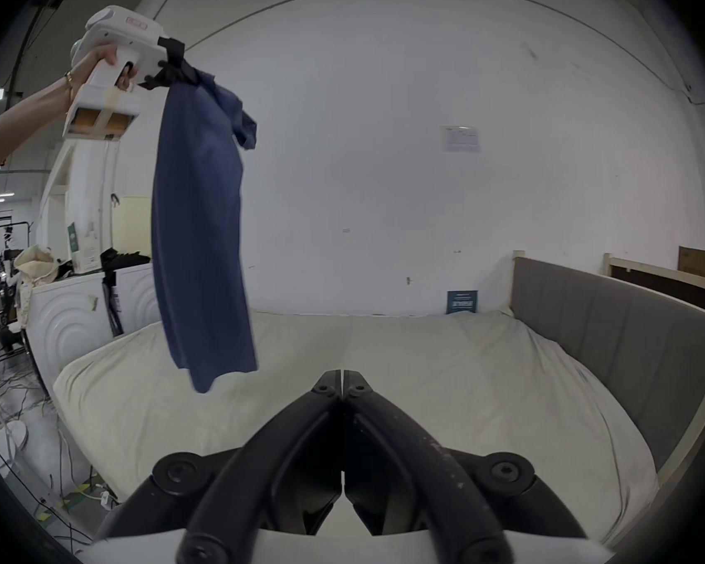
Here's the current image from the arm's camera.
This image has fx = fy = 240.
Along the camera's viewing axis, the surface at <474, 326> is 96.7 cm out.
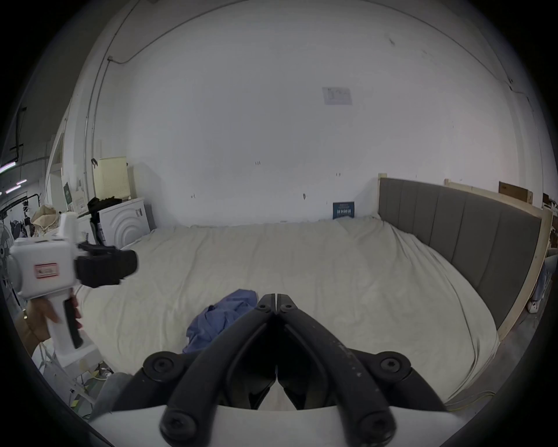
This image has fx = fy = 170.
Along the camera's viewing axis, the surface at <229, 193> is 130.6 cm out.
